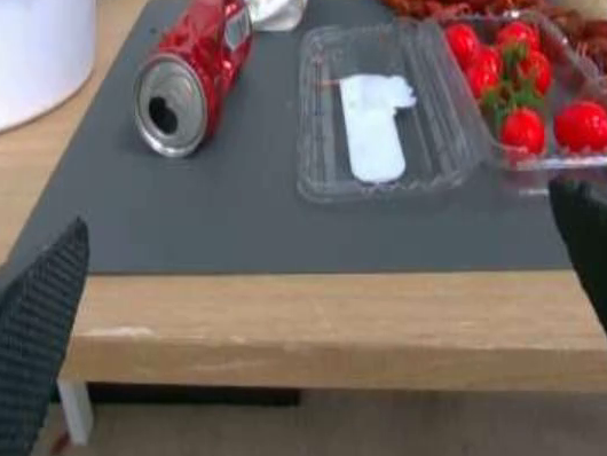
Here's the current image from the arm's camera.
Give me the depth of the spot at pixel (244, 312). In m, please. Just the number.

0.273

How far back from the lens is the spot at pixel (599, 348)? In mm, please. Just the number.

260

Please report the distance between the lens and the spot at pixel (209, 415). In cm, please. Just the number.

121.5

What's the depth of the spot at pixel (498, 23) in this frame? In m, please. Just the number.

0.478

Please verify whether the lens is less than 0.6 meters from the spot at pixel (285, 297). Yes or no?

yes

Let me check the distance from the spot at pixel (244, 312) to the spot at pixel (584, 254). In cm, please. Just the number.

18.2

